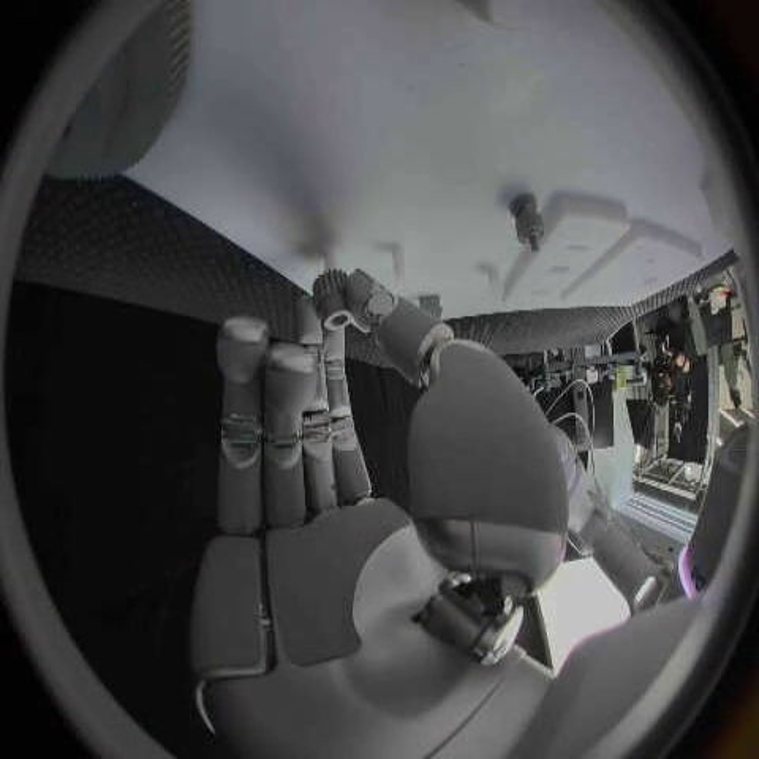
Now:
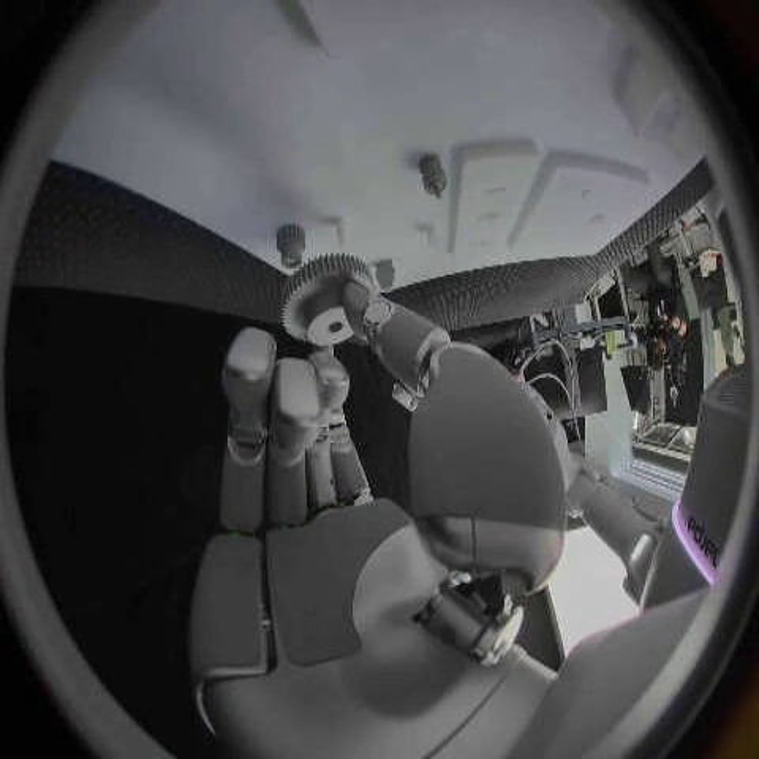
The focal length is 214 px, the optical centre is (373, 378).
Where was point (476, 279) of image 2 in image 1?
[511, 317]
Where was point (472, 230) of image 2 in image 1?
[535, 279]
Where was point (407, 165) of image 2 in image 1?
[496, 204]
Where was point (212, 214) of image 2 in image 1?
[234, 215]
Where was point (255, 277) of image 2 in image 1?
[278, 295]
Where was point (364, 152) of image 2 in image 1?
[459, 173]
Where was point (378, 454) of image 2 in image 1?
[381, 472]
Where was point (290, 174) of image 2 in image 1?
[353, 178]
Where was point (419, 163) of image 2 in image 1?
[512, 205]
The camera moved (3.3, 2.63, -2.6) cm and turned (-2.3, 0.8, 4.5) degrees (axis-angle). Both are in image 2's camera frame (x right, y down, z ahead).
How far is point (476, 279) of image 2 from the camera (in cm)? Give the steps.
In image 1: (511, 317)
Lens distortion: too large to triangulate
Depth ≈ 28.1 cm
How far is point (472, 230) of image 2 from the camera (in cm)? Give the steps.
In image 1: (535, 279)
Lens distortion: too large to triangulate
Depth ≈ 15.5 cm
